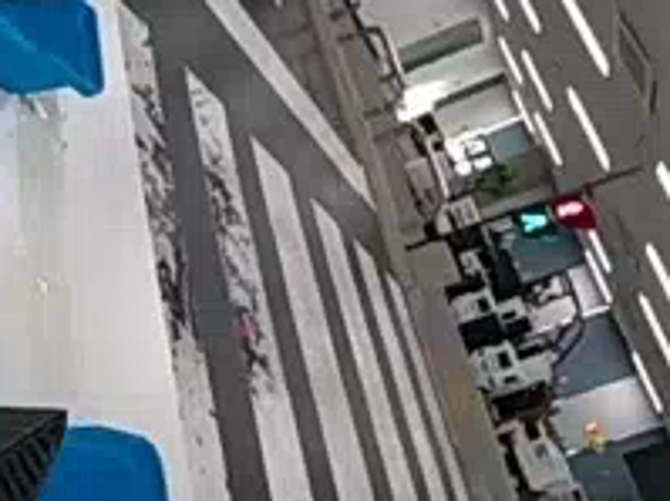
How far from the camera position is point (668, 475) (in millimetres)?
1567

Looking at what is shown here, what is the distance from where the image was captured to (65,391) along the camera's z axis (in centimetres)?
57.4

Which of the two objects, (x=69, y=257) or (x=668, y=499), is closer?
(x=69, y=257)

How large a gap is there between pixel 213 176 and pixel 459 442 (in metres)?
4.623

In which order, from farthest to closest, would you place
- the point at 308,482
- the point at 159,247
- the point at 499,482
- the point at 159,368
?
the point at 499,482 > the point at 308,482 > the point at 159,247 > the point at 159,368

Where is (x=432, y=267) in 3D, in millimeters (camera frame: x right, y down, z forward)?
(985, 160, 7446)

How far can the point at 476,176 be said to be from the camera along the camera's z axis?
7.714 meters

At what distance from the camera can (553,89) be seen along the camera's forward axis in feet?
24.532

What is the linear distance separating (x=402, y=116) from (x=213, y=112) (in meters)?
4.174

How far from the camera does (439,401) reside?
6.811 m

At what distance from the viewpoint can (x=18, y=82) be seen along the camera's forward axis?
0.613 m

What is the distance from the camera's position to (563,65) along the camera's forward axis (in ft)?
24.439

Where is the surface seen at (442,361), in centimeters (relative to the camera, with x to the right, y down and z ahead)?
(111.2, 113.9, 767.6)

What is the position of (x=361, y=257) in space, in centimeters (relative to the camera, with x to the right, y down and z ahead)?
(21.3, 4.5, 586.1)

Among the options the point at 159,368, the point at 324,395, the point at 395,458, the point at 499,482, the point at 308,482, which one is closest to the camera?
the point at 159,368

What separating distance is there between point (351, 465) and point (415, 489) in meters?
1.196

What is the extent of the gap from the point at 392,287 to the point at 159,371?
19.633 ft

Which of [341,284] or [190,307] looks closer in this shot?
[190,307]

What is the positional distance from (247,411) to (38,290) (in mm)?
2246

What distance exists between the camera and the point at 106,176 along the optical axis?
754mm

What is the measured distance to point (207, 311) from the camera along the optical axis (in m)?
2.748

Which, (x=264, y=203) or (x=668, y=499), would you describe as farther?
(x=264, y=203)

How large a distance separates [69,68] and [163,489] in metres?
0.346
